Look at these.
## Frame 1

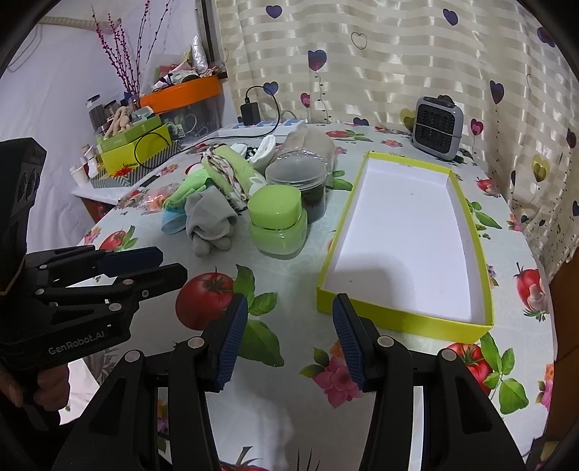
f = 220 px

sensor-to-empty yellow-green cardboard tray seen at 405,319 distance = 13.9 cm
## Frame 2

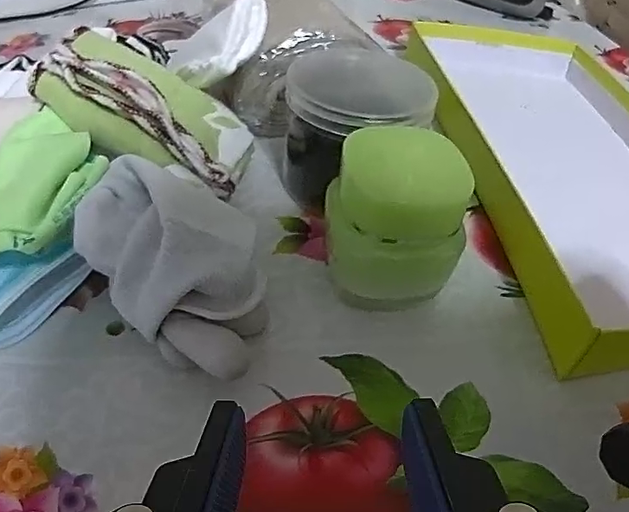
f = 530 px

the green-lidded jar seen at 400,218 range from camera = 18.2 cm
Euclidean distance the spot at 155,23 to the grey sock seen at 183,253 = 33.2 cm
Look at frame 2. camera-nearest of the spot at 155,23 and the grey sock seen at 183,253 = the grey sock seen at 183,253
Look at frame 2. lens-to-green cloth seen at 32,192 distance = 18.4 cm
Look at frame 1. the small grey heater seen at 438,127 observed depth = 35.2 cm
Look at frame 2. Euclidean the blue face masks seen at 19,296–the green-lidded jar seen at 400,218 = 14.8 cm
